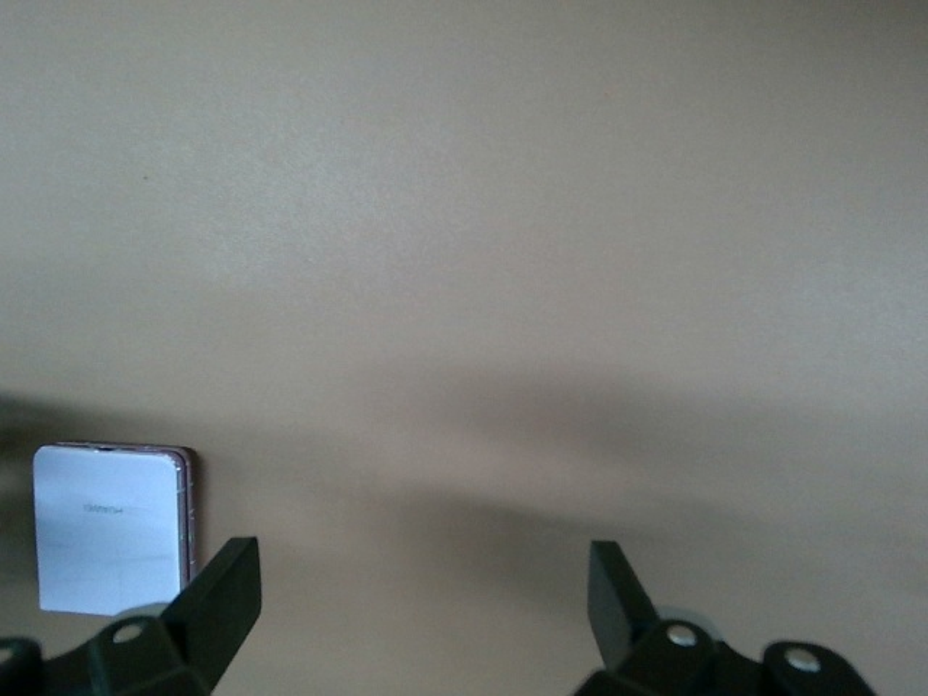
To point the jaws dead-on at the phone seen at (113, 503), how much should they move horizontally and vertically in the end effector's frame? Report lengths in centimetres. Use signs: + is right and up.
-15.9, -2.6

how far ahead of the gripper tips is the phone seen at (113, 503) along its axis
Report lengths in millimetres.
103

